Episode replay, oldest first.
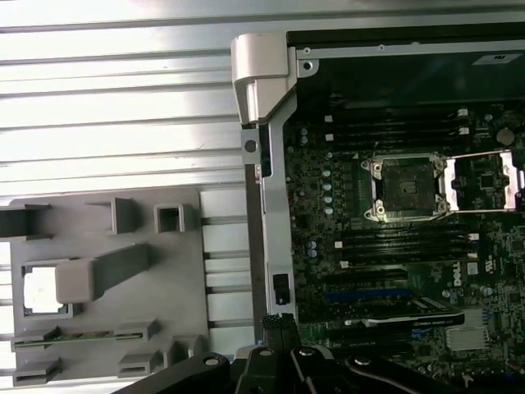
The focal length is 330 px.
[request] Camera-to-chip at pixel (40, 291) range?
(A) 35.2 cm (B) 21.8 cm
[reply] A
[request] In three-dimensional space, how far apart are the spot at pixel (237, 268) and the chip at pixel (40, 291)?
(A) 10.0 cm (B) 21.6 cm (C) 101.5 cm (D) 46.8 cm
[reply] B
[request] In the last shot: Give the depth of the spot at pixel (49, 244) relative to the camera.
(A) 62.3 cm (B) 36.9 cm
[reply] B
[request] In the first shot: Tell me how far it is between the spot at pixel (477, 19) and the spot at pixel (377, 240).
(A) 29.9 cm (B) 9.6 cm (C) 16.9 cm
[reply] A
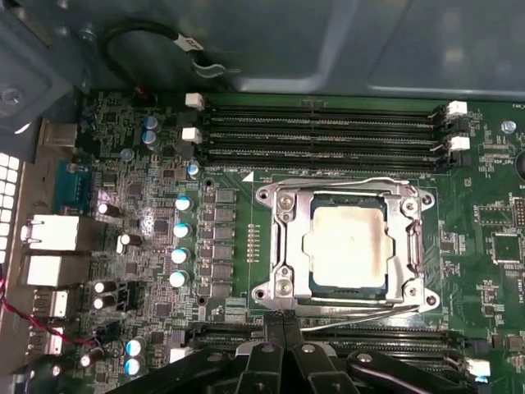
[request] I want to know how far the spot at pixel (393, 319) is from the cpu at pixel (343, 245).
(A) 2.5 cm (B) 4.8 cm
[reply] B
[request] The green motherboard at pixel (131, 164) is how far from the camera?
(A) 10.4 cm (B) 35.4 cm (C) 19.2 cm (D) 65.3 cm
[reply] C
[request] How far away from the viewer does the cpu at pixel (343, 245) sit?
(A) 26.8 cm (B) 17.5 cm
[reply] B
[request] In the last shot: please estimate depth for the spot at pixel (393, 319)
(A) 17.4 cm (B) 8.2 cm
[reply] A
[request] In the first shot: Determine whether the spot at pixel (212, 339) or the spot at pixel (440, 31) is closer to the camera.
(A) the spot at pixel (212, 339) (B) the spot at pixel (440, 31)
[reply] B
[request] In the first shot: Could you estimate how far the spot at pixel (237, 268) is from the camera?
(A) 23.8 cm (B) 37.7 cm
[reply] B
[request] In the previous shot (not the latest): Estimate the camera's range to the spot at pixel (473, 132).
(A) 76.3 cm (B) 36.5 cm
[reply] B
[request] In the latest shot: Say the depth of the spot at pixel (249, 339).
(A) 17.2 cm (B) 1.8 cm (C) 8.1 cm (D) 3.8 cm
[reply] A
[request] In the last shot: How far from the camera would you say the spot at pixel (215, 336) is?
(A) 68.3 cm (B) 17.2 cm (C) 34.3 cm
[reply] B
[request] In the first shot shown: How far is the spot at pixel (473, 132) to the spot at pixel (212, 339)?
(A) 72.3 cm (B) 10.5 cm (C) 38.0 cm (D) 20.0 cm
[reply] C
